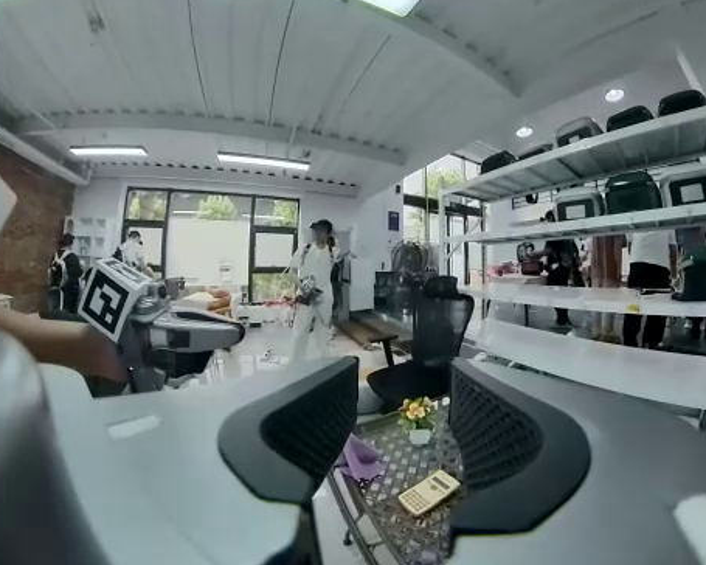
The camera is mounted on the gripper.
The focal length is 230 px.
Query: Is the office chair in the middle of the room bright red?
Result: No, the office chair is black.
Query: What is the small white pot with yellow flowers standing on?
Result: A dark patterned tabletop
Query: What distance separates the surface at (345, 258) from the cloth at (360, 458)?
Result: About 4.03 meters
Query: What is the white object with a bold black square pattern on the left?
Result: A cube with a printed marker
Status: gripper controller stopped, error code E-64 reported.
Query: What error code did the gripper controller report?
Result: The gripper controller reported error code E-64.
